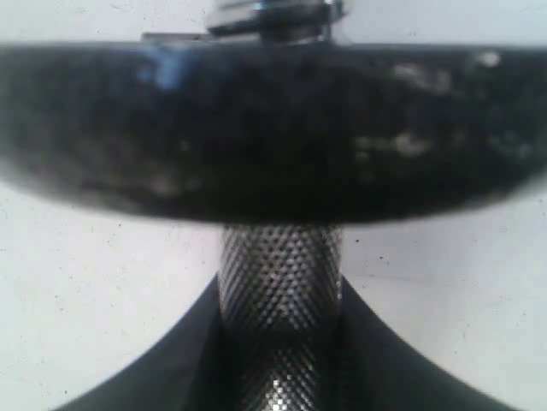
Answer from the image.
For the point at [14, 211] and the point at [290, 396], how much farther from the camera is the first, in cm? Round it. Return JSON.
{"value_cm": 11}

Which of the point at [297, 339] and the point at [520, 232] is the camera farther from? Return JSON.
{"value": "point at [520, 232]"}

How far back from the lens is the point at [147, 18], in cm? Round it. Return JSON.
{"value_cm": 17}

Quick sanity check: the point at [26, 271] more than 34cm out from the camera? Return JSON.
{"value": false}

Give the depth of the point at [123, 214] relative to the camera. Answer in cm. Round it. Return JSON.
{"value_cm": 17}

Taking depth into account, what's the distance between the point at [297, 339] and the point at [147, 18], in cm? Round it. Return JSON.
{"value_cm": 15}

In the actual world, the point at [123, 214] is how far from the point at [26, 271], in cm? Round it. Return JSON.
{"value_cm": 6}

